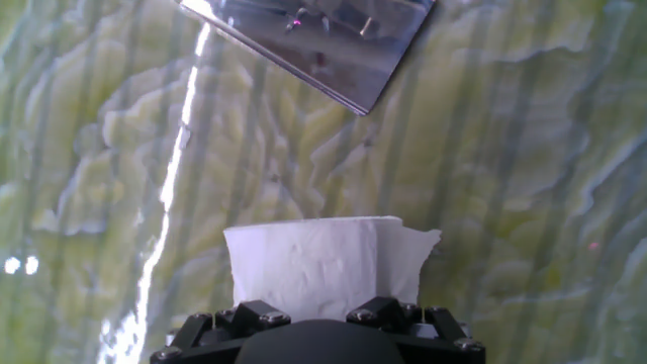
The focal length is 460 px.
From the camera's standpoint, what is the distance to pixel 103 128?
1.210ft

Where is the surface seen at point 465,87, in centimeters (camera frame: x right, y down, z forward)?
(10.6, -6.9, 35.0)

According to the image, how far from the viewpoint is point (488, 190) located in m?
0.357

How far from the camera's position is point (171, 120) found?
0.365m

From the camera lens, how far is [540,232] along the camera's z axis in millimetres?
358

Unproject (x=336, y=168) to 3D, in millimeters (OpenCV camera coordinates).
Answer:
(8, -7, 362)

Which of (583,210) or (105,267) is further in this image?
(105,267)

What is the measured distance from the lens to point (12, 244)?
0.382m

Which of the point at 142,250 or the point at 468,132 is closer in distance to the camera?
the point at 468,132

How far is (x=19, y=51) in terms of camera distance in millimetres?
366

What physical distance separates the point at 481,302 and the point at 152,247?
271 millimetres

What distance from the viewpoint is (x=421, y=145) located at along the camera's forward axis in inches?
14.02

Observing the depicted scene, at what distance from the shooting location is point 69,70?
366 millimetres

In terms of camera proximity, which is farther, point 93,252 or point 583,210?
point 93,252

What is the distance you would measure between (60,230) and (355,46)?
28.3 centimetres

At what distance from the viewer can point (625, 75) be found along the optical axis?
342 millimetres

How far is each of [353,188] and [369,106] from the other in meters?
0.065

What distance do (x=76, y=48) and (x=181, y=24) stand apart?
0.285 ft

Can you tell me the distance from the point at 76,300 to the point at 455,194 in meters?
0.324

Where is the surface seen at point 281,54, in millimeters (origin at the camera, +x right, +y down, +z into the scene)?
(-35, -95, 353)

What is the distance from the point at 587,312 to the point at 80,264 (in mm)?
413
